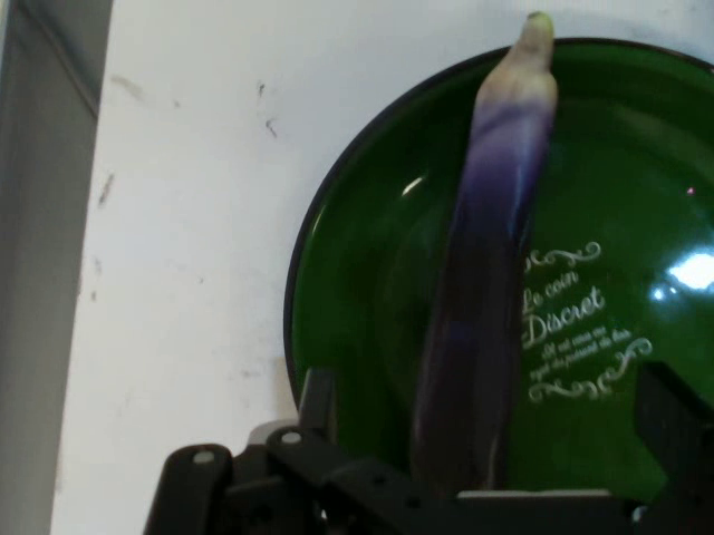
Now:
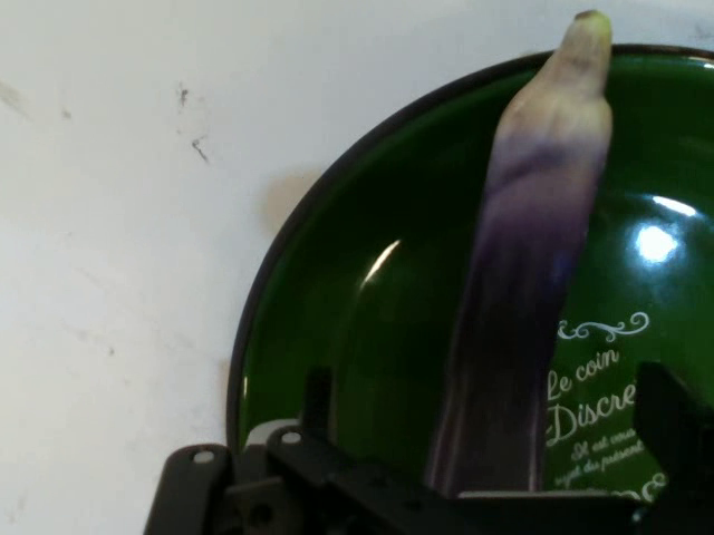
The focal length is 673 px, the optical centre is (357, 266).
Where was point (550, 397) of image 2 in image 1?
[526, 310]
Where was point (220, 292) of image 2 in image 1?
[281, 234]
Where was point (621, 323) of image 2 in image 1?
[579, 251]
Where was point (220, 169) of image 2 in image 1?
[284, 143]
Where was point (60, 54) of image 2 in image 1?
[174, 62]
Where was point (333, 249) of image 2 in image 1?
[363, 194]
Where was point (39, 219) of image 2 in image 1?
[153, 182]
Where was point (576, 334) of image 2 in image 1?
[545, 261]
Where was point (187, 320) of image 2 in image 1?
[257, 255]
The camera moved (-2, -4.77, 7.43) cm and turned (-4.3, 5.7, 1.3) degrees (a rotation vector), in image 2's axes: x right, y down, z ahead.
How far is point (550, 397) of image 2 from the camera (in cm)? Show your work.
Same point in image 1: (526, 310)
Lens distortion: small
Without the rotation = (526, 310) rotated by (4.3, -5.7, -1.3) degrees = (456, 256)
Parallax in y = 256 - 397 = -141 px
Pixels from centre = 256 - 266 = -10 px
Depth = (focal length · move down - pixels from centre · move ahead) / parallax = (673 · (-4.77) - (-10) · 7.43) / (-141) = (-3210.21 - (-74.3)) / (-141) = -3135.91 / (-141) = 22.2 cm
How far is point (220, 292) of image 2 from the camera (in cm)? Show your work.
Same point in image 1: (281, 234)
Lens distortion: small
Without the rotation = (281, 234) rotated by (4.3, -5.7, -1.3) degrees = (210, 185)
Parallax in y = 185 - 292 = -107 px
Pixels from centre = 185 - 266 = -81 px
Depth = (focal length · move down - pixels from centre · move ahead) / parallax = (673 · (-4.77) - (-81) · 7.43) / (-107) = (-3210.21 - (-601.83)) / (-107) = -2608.38 / (-107) = 24.4 cm
